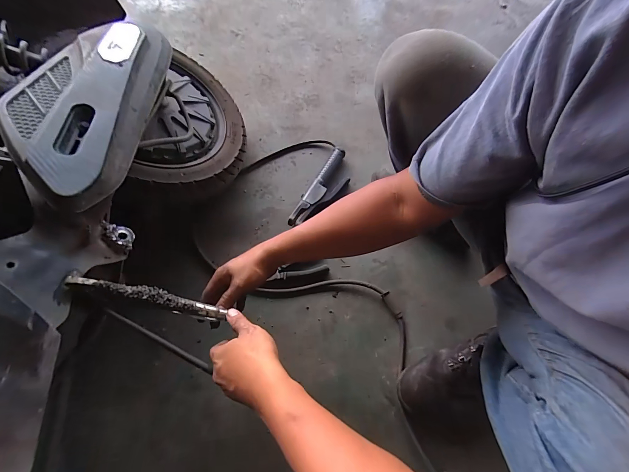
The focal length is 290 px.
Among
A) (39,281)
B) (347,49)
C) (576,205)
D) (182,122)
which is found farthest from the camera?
(347,49)

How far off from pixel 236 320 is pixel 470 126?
0.34 m

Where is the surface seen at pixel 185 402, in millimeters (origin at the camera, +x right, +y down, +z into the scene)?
(-259, 334, 587)

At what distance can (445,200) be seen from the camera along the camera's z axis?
0.32 meters

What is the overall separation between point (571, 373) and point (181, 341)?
0.62 metres

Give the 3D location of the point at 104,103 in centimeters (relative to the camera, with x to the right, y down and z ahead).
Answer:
(-31.2, -19.8, 43.5)

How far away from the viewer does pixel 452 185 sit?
301 mm

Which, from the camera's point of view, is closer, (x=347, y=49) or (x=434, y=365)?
(x=434, y=365)

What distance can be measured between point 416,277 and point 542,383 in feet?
1.33

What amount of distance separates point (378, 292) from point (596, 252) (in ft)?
1.52

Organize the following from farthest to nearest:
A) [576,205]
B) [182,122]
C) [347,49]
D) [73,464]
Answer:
[347,49] > [182,122] > [73,464] > [576,205]

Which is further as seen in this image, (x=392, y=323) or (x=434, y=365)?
(x=392, y=323)

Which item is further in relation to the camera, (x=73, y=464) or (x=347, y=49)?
(x=347, y=49)

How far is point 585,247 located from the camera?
21.7cm

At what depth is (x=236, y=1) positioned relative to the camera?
3.591 feet

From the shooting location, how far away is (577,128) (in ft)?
0.62

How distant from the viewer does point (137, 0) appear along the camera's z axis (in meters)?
1.12

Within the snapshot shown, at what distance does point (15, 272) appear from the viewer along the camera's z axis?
347 mm

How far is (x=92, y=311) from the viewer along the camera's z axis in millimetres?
567

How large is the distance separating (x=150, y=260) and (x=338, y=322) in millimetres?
442

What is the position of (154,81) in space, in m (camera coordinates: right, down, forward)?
(-0.286, -0.278, 0.524)

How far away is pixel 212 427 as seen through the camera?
0.58 metres

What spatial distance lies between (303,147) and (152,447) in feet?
2.47
